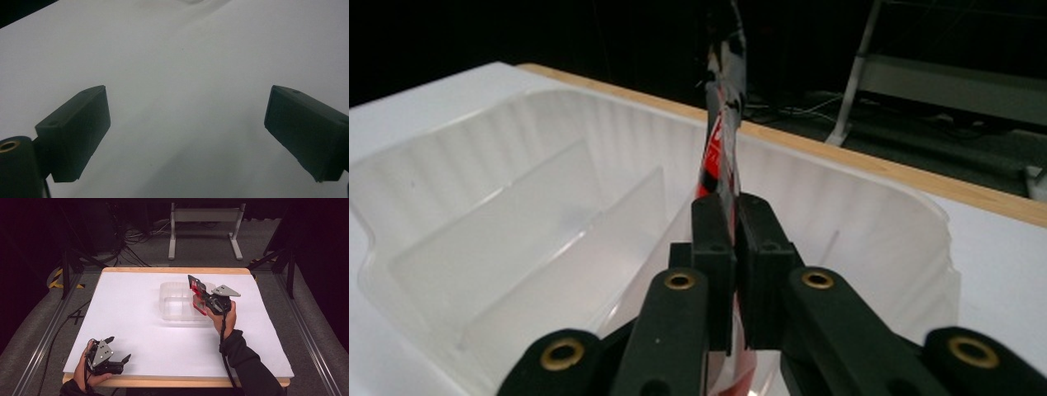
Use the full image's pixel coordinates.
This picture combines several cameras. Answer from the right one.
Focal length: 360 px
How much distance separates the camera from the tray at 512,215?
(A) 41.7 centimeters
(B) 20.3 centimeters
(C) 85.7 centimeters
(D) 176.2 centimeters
B
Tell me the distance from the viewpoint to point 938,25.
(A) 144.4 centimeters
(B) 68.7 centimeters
A
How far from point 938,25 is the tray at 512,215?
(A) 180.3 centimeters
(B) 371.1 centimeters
A
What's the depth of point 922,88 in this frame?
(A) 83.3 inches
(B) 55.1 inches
B
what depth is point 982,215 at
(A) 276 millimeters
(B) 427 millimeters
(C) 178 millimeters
A
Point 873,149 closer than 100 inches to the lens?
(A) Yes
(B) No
A
